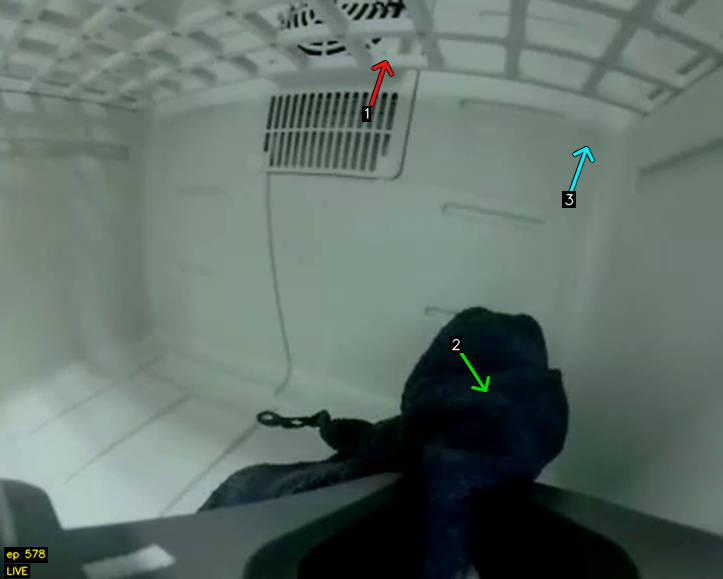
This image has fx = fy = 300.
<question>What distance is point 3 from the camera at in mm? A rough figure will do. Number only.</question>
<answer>121</answer>
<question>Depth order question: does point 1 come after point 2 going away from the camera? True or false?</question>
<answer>true</answer>
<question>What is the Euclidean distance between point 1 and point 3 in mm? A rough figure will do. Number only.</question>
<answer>111</answer>
